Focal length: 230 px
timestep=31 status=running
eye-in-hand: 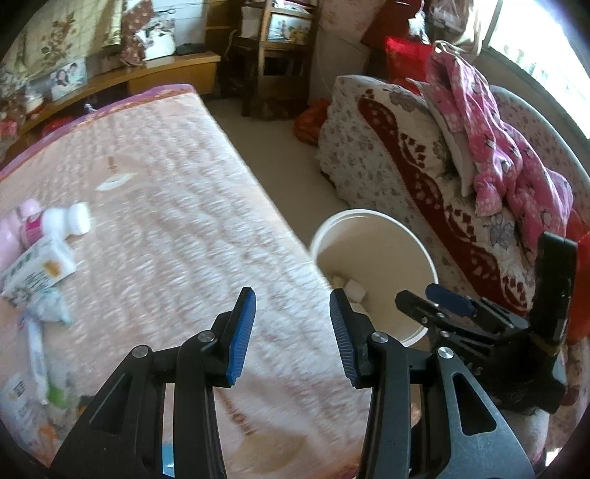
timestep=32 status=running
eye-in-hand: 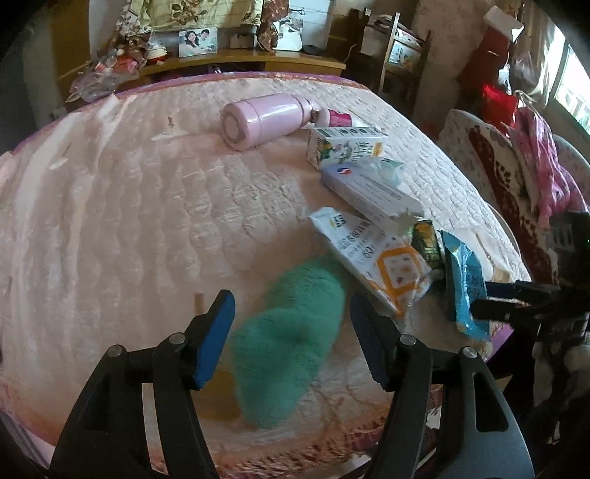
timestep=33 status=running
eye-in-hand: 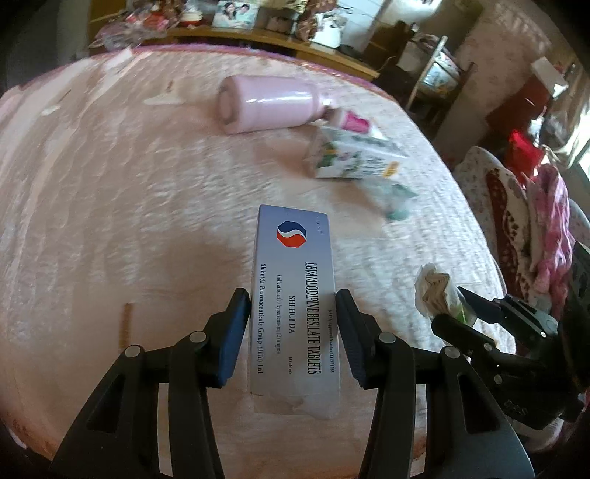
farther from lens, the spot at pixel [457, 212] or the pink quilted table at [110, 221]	spot at pixel [457, 212]
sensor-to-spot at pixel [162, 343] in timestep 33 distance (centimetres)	11.8
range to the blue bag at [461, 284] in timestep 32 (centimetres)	17.4
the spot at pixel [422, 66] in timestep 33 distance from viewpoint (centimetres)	89.8
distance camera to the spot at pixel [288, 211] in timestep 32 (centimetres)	23.8
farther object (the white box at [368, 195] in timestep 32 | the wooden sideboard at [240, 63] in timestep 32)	wooden sideboard
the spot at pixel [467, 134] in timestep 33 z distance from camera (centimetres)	117.3
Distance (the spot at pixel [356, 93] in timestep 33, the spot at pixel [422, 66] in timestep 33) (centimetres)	102.9
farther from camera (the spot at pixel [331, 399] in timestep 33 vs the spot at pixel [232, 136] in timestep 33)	spot at pixel [232, 136] in timestep 33
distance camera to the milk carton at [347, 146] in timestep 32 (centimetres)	26.4
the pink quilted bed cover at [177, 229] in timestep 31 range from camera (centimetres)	23.1
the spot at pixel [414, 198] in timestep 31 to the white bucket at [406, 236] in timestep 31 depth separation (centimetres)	14.1
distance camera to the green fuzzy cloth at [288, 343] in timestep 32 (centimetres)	12.2
